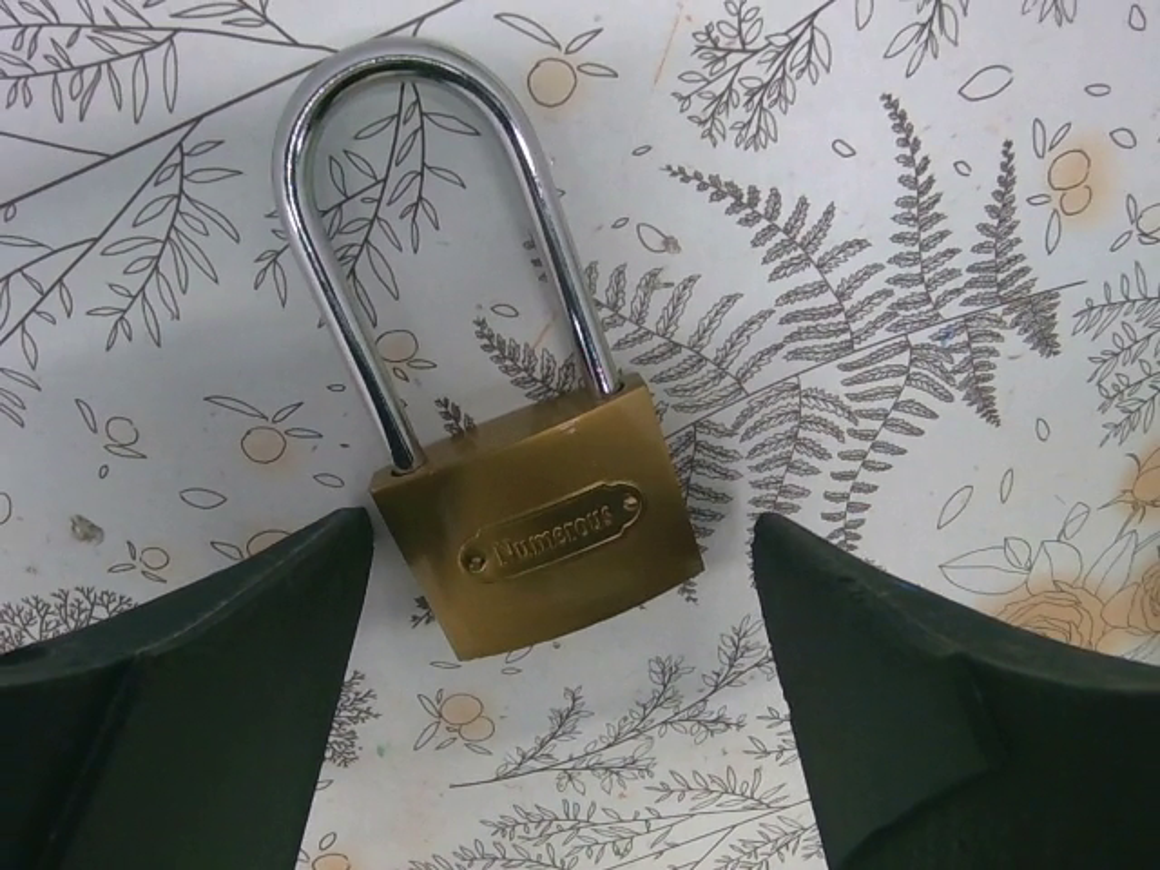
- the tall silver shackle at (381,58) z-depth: 119 mm
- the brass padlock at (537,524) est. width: 47 mm
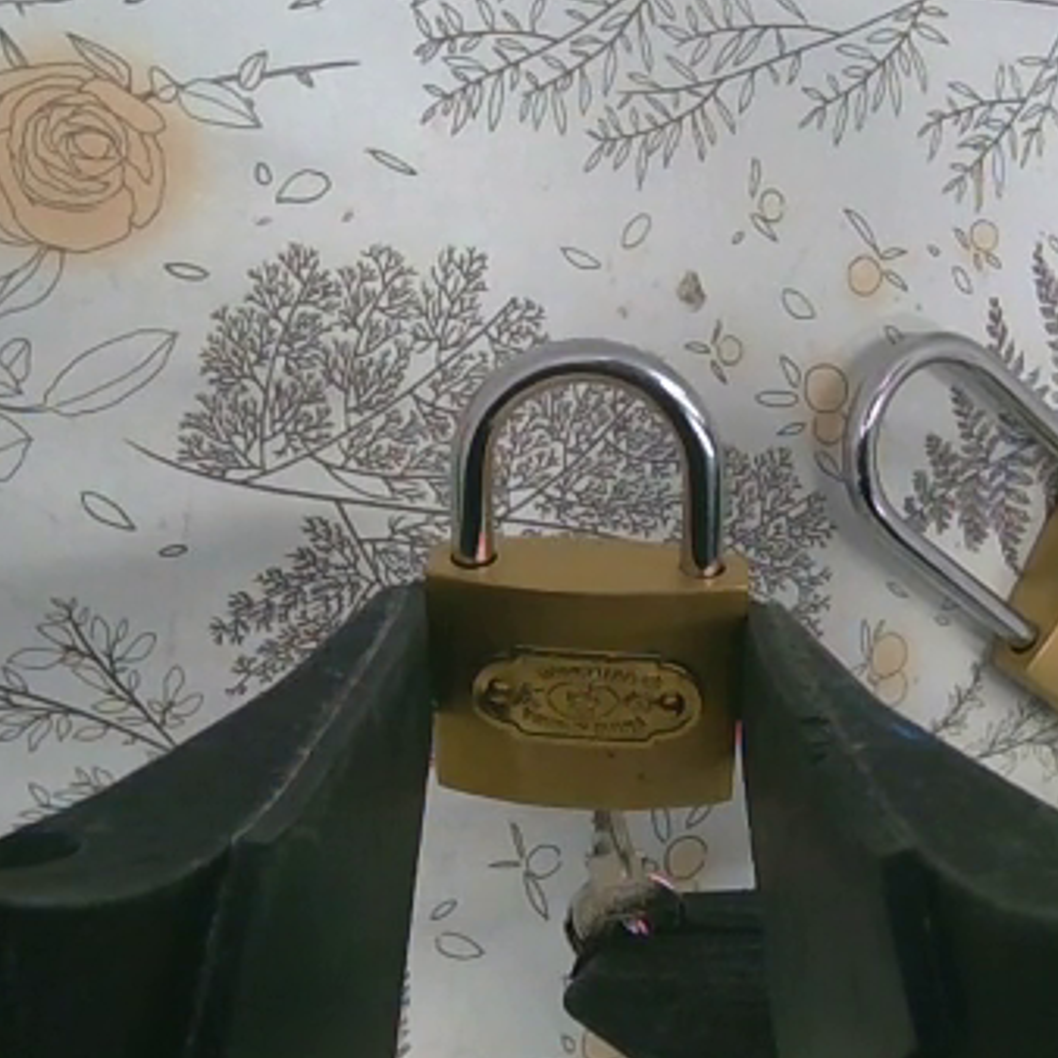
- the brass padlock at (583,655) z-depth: 139 mm
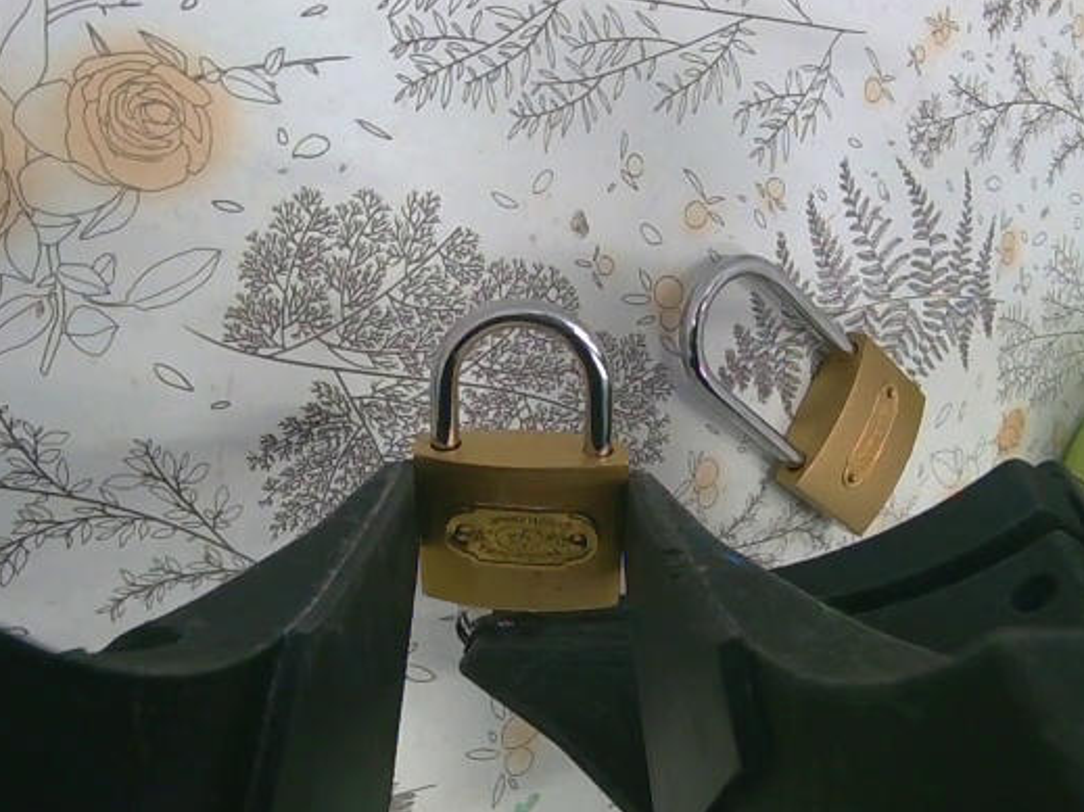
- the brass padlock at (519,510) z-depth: 137 mm
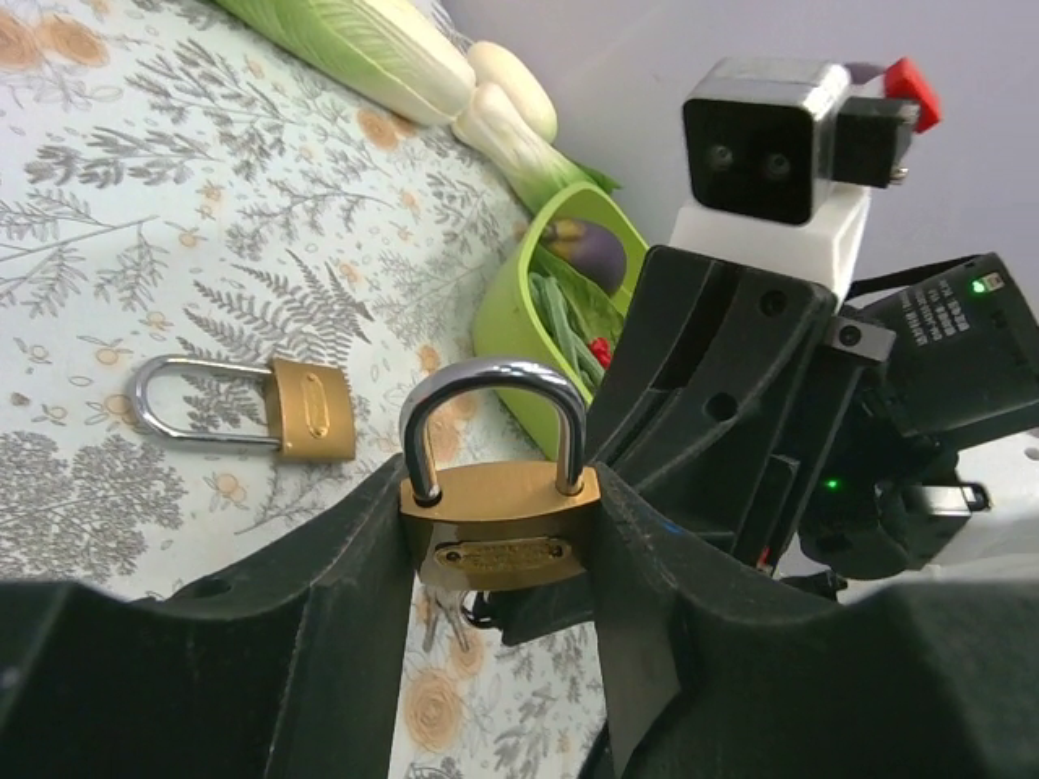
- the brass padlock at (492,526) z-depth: 114 mm
